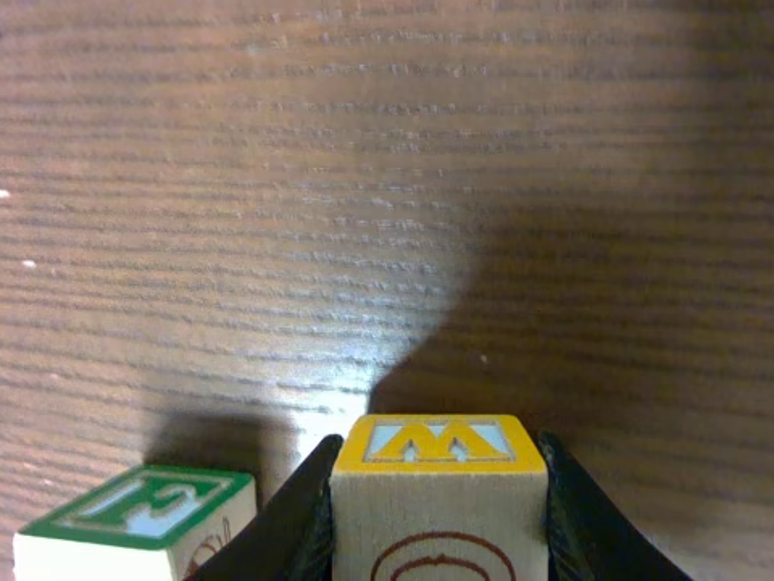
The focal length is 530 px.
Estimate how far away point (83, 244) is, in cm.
11.6
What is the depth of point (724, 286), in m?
0.09
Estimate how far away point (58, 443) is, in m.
0.12
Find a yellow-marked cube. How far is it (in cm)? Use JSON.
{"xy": [439, 481], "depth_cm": 7.4}
